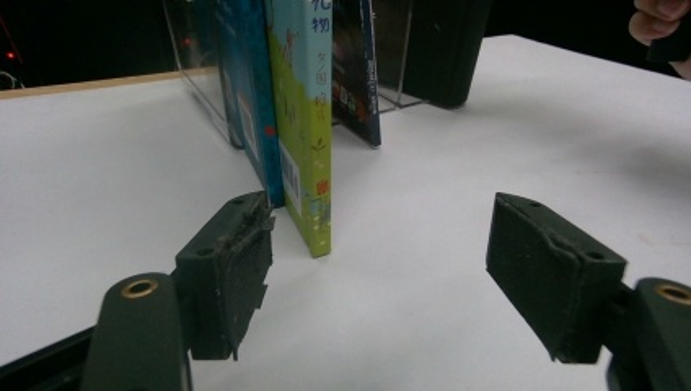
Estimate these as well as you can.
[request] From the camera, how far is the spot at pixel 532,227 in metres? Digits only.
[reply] 0.084
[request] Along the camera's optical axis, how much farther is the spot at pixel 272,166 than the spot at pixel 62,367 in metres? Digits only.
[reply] 0.187
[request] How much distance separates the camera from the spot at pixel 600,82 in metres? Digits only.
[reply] 0.529
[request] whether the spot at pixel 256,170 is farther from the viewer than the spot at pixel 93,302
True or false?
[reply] true
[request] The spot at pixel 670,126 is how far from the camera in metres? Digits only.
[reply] 0.402
